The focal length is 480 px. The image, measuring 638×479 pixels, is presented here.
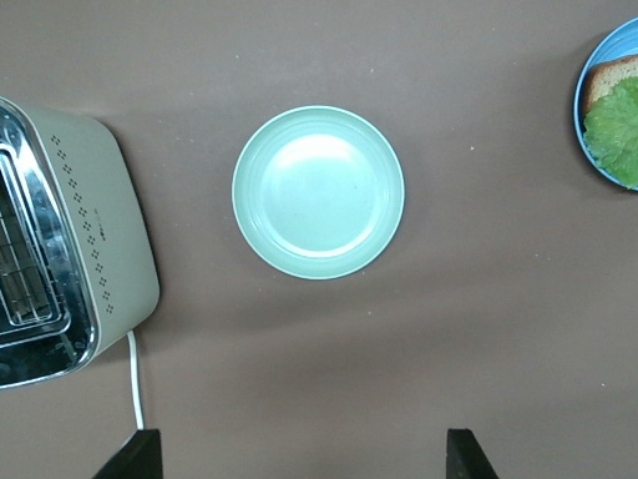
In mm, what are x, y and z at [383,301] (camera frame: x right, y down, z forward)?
(80, 77, 596)

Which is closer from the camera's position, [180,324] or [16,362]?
[16,362]

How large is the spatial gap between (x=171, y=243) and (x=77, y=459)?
320 millimetres

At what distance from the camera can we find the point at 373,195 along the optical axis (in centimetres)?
57.1

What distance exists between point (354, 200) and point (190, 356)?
28.5 cm

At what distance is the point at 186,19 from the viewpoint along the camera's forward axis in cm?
55.8

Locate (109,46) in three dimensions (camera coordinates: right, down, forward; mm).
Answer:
(-240, -220, 564)

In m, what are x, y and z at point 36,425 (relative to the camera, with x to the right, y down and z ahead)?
(-0.368, 0.243, 0.629)

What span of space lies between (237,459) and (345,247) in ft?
1.043

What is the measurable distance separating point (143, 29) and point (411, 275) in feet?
1.387

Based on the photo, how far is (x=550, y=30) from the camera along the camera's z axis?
0.550m

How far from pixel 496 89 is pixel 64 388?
65.1 centimetres

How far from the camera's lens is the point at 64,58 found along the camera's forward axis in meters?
0.567

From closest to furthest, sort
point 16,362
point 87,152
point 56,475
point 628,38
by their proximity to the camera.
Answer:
point 16,362 < point 87,152 < point 628,38 < point 56,475

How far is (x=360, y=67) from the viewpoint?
0.560 meters

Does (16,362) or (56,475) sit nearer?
(16,362)

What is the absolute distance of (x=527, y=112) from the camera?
0.562m

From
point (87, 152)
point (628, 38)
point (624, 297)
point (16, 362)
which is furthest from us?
point (624, 297)

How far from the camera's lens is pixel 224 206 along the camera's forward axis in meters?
0.586

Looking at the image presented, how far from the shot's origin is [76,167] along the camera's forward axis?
0.454 metres

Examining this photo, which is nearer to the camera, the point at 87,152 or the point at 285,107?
the point at 87,152

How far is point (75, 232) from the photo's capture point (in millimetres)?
423

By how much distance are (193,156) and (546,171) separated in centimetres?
42.1
